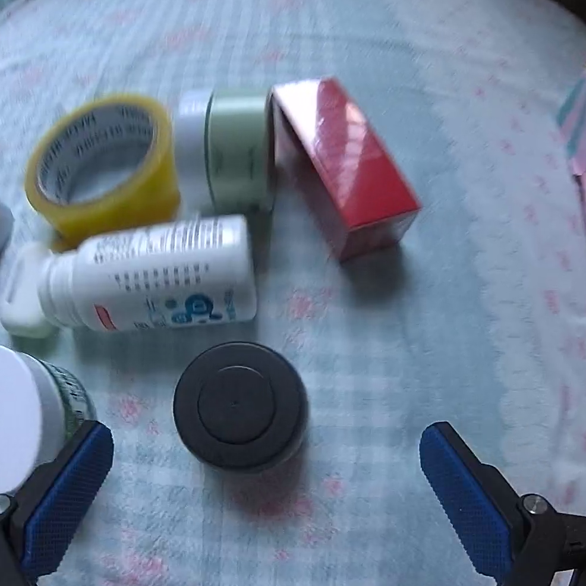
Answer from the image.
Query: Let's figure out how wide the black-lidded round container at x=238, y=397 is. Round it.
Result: 5 centimeters.
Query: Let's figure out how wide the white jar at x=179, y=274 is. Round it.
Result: 5 centimeters.
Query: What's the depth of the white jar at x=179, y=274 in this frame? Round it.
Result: 15 centimeters.
